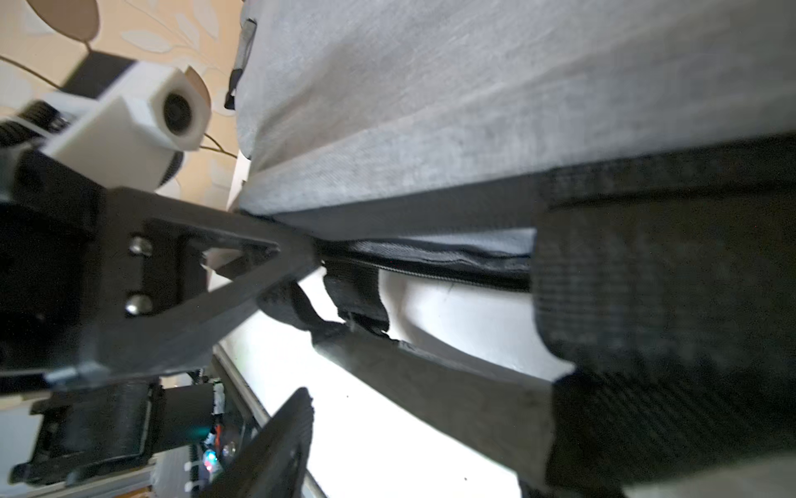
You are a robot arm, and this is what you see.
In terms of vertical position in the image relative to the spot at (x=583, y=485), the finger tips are further up.
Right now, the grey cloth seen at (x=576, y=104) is 9.3 cm from the gripper tips.
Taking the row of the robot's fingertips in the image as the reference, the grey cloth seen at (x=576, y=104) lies above it.
